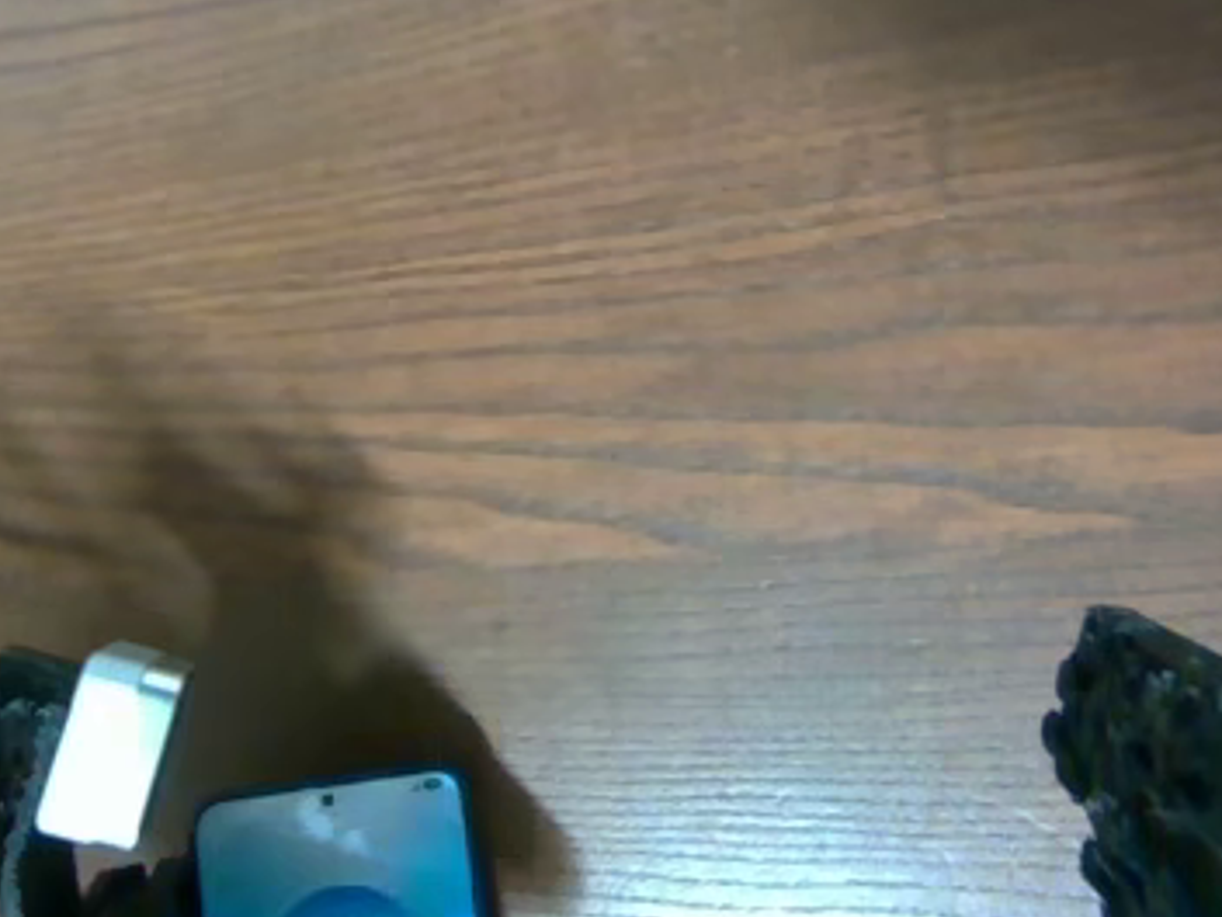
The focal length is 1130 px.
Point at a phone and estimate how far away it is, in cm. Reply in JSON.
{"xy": [335, 863], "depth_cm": 29.1}
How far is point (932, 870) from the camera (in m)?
0.27
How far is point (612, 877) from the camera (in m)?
0.30
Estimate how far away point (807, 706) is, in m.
0.29
